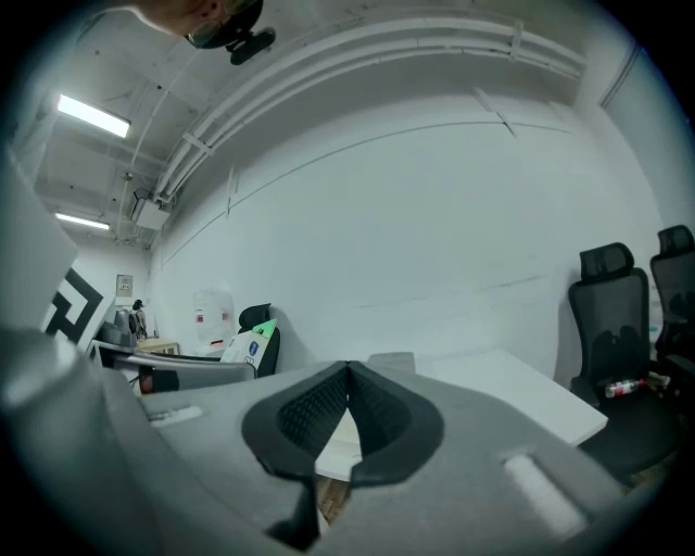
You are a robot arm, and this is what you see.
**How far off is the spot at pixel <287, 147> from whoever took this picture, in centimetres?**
About 118.6 cm

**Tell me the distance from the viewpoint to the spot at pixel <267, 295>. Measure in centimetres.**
About 106.3 cm

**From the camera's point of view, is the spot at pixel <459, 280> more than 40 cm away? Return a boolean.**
True

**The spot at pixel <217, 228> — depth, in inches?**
About 54.7 in

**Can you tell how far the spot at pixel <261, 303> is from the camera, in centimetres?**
About 108.0 cm

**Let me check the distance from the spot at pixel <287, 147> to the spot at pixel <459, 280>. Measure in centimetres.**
About 168.4 cm

